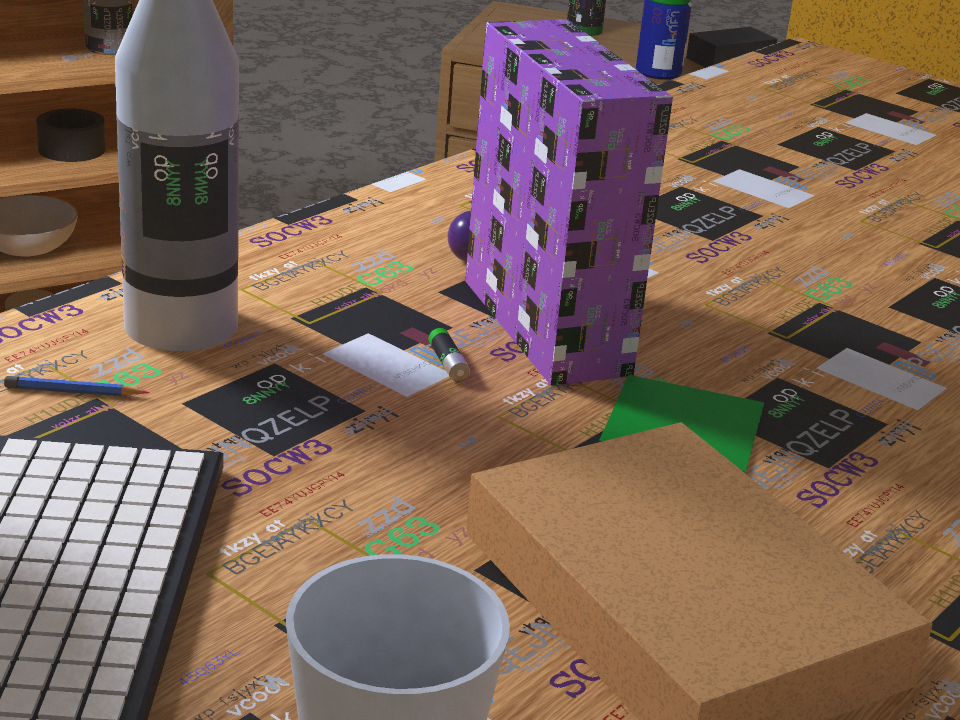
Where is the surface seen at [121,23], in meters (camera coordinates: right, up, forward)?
(-0.527, 0.495, 2.311)

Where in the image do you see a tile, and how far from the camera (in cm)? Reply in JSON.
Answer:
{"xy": [690, 407], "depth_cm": 101.6}

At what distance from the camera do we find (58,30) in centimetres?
241.4

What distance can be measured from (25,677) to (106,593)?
70 mm

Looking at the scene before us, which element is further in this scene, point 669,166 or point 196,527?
point 669,166

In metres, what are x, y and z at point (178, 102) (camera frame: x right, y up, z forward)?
(-0.183, 0.156, 0.953)

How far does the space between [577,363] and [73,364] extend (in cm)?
32.5

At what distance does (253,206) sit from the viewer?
3.458 meters

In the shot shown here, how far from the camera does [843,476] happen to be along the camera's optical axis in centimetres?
96.0

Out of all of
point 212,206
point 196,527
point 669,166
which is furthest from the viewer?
point 669,166

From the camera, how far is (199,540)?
2.756 feet

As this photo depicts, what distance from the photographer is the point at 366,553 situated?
0.852 metres

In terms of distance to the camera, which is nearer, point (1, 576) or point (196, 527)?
point (1, 576)

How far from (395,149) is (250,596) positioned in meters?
3.086

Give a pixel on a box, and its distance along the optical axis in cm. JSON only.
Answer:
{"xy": [565, 197], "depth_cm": 97.6}

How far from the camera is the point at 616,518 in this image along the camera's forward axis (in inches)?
32.56

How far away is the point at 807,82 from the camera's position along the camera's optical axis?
165.0cm

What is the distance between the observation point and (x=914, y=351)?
1.117 metres

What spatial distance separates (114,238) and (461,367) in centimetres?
159.1
